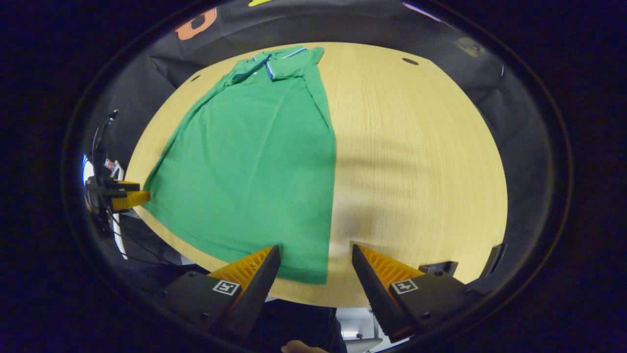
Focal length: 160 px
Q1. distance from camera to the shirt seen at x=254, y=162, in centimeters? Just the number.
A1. 19.0

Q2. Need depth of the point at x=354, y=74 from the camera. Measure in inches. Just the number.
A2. 9.3

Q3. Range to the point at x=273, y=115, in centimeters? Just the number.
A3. 21.1

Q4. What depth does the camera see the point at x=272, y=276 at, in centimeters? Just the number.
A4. 11.1

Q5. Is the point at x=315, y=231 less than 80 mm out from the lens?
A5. no

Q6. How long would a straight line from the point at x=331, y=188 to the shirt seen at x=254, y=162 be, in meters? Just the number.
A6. 0.103

